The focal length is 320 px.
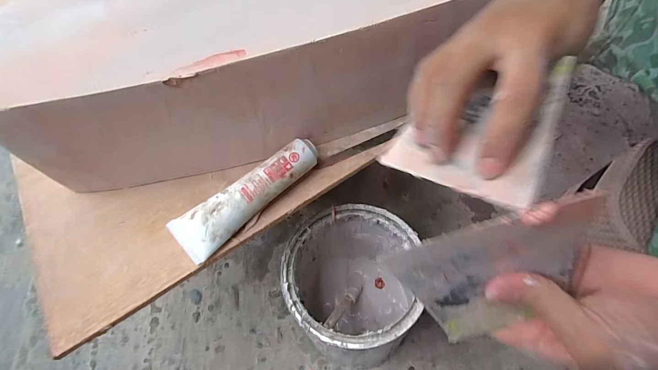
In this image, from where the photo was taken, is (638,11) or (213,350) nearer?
(638,11)

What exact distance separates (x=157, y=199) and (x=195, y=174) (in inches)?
1.95

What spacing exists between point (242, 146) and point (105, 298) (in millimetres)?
197

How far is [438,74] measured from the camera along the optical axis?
0.198 meters

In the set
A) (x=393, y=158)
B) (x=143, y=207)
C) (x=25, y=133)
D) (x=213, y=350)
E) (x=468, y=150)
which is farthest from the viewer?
(x=213, y=350)

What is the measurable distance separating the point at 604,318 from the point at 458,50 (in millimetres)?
172

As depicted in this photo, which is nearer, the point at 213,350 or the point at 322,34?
the point at 322,34

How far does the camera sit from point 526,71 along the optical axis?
0.173m

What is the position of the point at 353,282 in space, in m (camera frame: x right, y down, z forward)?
(0.040, 0.160, 0.528)

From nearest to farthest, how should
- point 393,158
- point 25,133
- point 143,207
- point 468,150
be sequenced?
point 468,150 → point 393,158 → point 25,133 → point 143,207

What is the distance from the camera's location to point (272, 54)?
0.877 feet

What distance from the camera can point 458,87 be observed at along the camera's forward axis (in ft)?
0.622

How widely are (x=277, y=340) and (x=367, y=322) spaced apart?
0.150 m

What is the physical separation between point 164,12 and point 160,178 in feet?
0.559

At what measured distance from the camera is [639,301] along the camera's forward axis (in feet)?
0.578

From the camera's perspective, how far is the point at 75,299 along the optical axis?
30.9 cm

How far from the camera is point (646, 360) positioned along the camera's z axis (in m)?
0.160

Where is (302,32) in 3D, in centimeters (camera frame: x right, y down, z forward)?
(-2.3, -13.1, 27.6)

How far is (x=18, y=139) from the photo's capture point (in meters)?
0.285

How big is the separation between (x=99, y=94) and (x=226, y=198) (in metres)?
0.135

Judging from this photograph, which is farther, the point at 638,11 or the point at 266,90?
the point at 638,11

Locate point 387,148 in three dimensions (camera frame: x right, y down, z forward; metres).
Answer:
(0.048, -0.030, 0.263)

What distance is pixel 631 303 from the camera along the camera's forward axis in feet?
0.575
